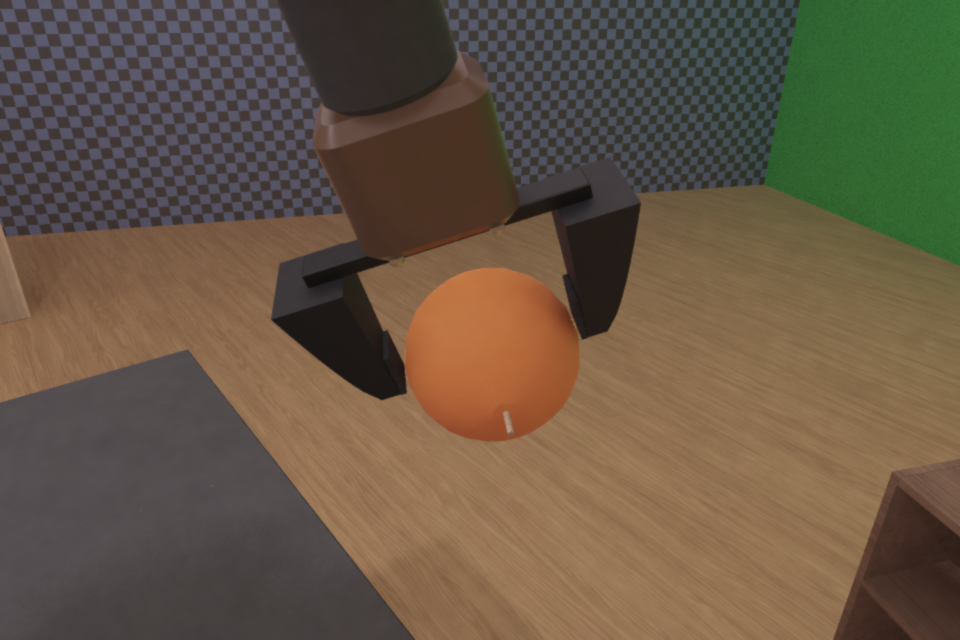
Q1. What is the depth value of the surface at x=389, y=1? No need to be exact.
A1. About 16 centimeters

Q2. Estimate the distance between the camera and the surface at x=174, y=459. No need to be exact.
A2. About 58 centimeters

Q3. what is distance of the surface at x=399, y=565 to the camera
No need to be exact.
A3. About 140 centimeters

